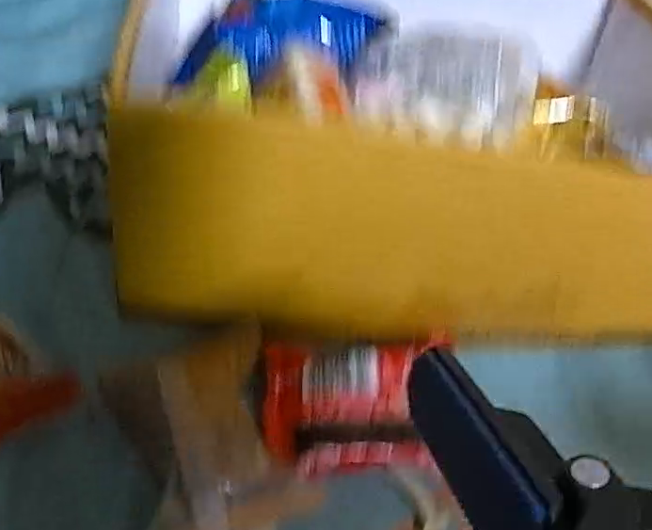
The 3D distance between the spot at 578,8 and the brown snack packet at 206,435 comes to 38.2cm.
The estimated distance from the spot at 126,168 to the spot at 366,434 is 13.2cm.
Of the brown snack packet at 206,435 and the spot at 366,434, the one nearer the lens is the brown snack packet at 206,435.
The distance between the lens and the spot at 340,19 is 25.9cm.
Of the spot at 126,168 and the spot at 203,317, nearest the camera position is the spot at 126,168.
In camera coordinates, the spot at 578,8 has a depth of 37.2cm.
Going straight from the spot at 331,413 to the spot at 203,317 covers 6.7cm.
